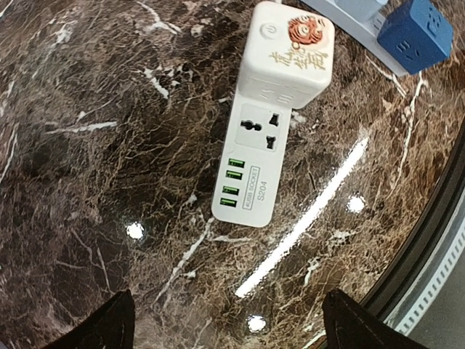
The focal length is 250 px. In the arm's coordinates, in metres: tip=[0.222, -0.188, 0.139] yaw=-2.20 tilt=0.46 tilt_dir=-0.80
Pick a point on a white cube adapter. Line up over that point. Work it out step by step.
White cube adapter: pixel (289, 53)
Spot straight below the gripper: (218, 240)
Gap right in the picture ≈ 0.040 m
Gap up in the picture ≈ 0.128 m
Picture right, in the arm's axes = (cos(yaw), sin(yaw)) = (cos(-2.20), sin(-2.20)) = (-0.589, -0.808)
Picture up, in the arm's axes = (-sin(yaw), cos(yaw)) = (0.808, -0.589)
Move = gap right * picture right + gap up * picture up = 0.040 * (-0.589, -0.808) + 0.128 * (0.808, -0.589) = (0.080, -0.108) m
Goal = tip + move = (0.222, -0.188) + (0.080, -0.108) = (0.302, -0.296) m
Length of the move = sqrt(0.080^2 + (-0.108)^2) = 0.134 m
Lined up before the move (within 0.02 m)? 0.134 >= 0.02, so no
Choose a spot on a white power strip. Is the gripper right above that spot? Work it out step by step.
White power strip: pixel (253, 158)
Spot straight below the gripper: (218, 240)
Gap right in the picture ≈ 0.027 m
Gap up in the picture ≈ 0.070 m
Picture right, in the arm's axes = (cos(yaw), sin(yaw)) = (cos(-2.20), sin(-2.20)) = (-0.589, -0.808)
Picture up, in the arm's axes = (-sin(yaw), cos(yaw)) = (0.808, -0.589)
Move = gap right * picture right + gap up * picture up = 0.027 * (-0.589, -0.808) + 0.070 * (0.808, -0.589) = (0.041, -0.063) m
Goal = tip + move = (0.222, -0.188) + (0.041, -0.063) = (0.263, -0.251) m
Length of the move = sqrt(0.041^2 + (-0.063)^2) = 0.075 m
Lined up (within 0.02 m)? 0.075 >= 0.02, so no
